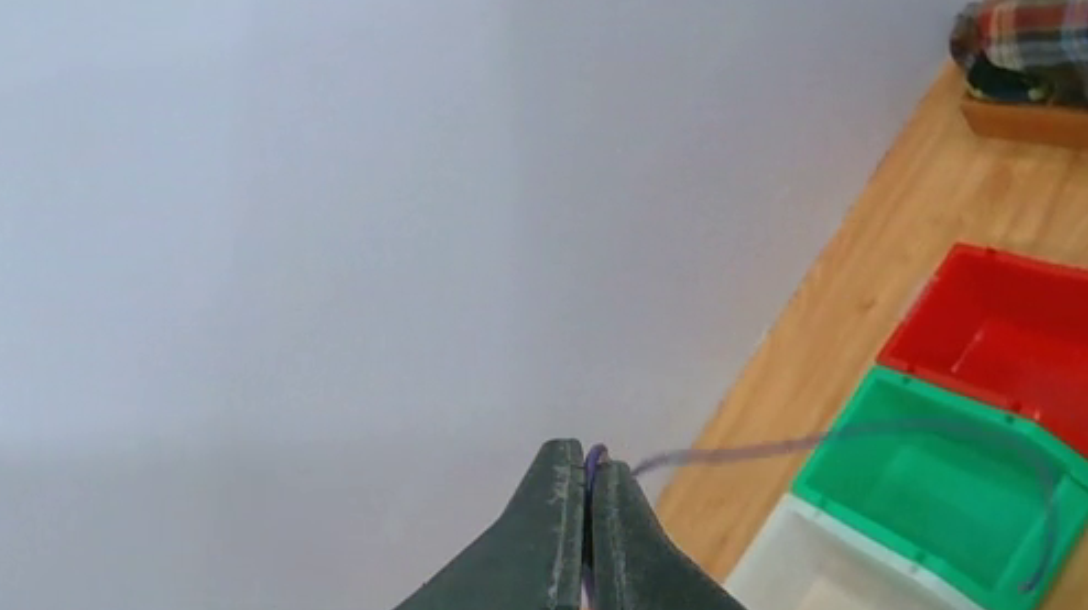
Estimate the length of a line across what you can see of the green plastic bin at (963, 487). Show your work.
True size ≈ 18.5 cm
Edge pixels: (841, 413), (1068, 554)
Apparent size = sqrt((1068 - 841)^2 + (554 - 413)^2) = 267 px
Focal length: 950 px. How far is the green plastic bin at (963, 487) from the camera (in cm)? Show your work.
Depth = focal length * true size / apparent size = 950 * 18.5 / 267 = 65.8 cm
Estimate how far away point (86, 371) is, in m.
0.603
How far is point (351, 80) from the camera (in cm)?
65.0
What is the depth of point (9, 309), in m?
0.569
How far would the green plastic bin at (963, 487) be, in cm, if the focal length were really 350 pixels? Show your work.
Depth = focal length * true size / apparent size = 350 * 18.5 / 267 = 24.3 cm
